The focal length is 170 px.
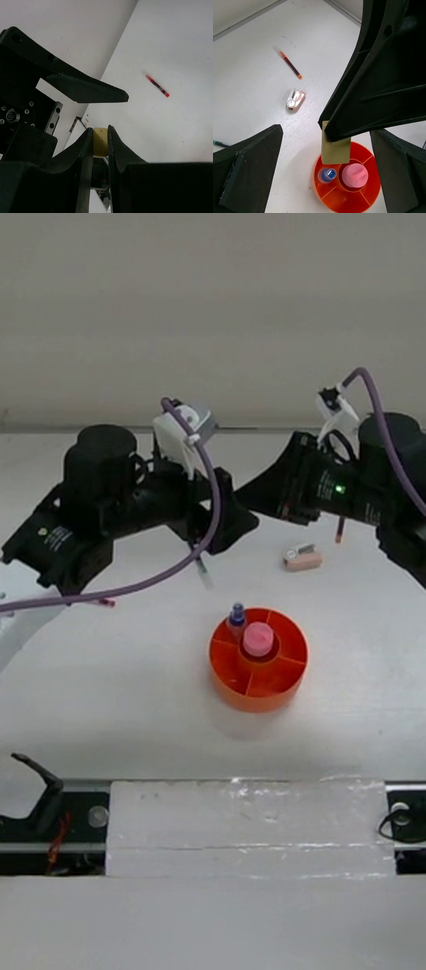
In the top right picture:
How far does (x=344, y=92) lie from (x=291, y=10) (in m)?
0.65

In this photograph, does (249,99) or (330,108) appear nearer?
(330,108)

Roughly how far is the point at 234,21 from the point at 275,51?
0.560 ft

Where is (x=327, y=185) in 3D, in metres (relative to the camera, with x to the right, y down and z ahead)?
(0.016, 0.156, 0.339)

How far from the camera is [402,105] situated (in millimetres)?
111

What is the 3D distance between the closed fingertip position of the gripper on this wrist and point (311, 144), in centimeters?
32.9

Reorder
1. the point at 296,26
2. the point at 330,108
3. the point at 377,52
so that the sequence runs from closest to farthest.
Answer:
the point at 377,52 → the point at 330,108 → the point at 296,26

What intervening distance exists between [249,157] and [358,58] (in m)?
0.09

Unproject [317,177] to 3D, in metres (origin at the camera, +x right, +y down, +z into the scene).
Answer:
(-0.005, 0.143, 0.349)

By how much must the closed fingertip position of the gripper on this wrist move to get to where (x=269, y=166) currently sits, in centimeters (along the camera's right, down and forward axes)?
(-4.1, 2.4, -2.6)

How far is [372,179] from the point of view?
0.38 meters

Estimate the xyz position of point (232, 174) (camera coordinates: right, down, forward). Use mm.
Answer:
(-39, 30, 80)

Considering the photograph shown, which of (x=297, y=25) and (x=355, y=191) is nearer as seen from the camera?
(x=355, y=191)

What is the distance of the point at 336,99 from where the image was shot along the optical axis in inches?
4.95

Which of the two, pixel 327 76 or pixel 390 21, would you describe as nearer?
pixel 390 21

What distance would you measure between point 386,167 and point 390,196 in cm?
1.7

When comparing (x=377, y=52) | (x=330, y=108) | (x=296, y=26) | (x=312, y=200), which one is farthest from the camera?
(x=296, y=26)

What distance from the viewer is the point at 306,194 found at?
41.6 cm

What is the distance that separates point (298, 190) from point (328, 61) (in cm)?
40.4

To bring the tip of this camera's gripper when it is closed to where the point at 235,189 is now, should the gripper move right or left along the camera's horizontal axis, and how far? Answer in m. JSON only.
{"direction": "left", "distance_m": 0.044}

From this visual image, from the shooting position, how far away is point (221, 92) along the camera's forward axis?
0.48 meters

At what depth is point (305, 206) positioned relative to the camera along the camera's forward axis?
15.95 inches

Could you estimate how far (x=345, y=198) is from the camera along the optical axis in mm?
350

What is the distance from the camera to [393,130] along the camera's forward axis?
523 millimetres

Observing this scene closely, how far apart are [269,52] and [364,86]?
1.699 feet

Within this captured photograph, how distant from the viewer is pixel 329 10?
697 mm

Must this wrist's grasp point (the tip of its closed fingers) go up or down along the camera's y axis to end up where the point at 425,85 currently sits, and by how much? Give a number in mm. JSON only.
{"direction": "up", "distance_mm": 31}
